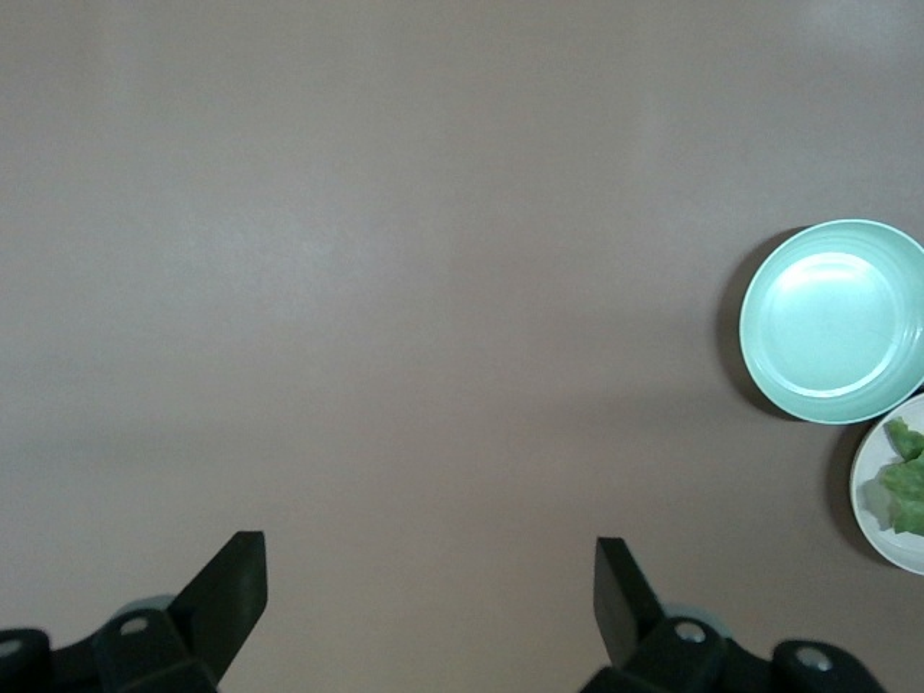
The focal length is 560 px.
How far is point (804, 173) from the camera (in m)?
0.544
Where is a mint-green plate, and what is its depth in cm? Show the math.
Location: (835, 322)
Edges: (831, 221), (831, 423)
Span in pixels = 423 - 221 = 202 px
Actual span ~ 19.8 cm
Depth = focal length * actual span / span in pixels = 560 * 19.8 / 202 = 54.9 cm
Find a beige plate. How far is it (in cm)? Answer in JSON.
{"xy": [874, 506], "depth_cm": 57.4}
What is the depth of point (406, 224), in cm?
55.6
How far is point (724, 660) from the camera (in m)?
0.099
